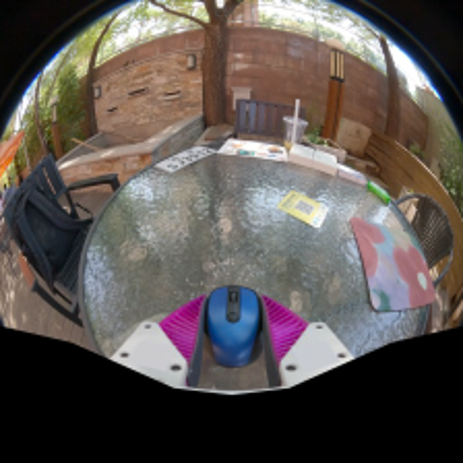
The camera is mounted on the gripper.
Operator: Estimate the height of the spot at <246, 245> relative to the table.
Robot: 0.0 inches.
